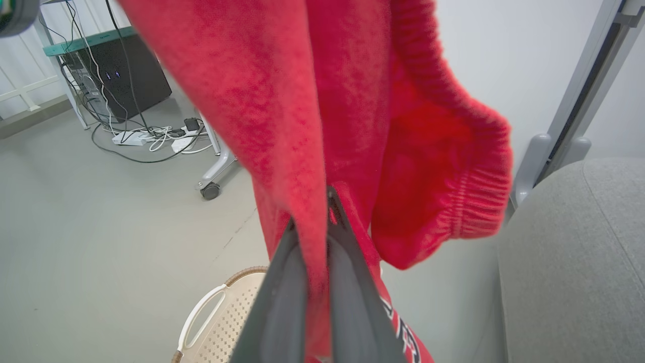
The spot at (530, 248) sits 34 centimeters from the camera.
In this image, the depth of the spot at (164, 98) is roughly 198 centimeters.
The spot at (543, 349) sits 26 centimeters from the camera.
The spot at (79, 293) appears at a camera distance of 62 centimeters.
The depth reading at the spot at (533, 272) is 32 centimeters.
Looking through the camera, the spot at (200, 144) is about 122 centimeters away.
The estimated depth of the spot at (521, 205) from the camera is 41 centimeters.
